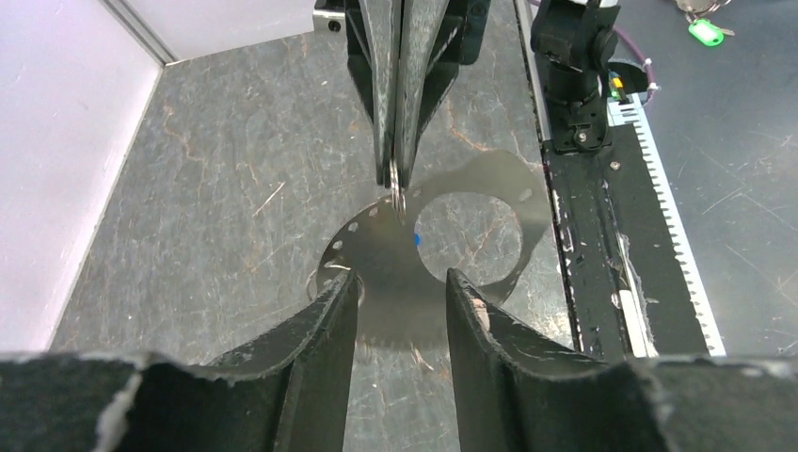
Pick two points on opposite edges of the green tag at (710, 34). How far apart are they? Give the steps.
Physical span ≈ 4.4 cm
Edges: (693, 22), (720, 42)
Apparent span = sqrt((720 - 693)^2 + (42 - 22)^2) = 34 px
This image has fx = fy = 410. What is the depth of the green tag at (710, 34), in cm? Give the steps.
Distance = focal length * physical span / apparent span = 410 * 4.4 / 34 = 53.1 cm
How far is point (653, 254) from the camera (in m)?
0.434
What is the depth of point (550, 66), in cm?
50.1
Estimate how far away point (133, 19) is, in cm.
78.4
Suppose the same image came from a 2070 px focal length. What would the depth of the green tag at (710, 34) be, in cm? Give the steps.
Distance = focal length * physical span / apparent span = 2070 * 4.4 / 34 = 267.9 cm
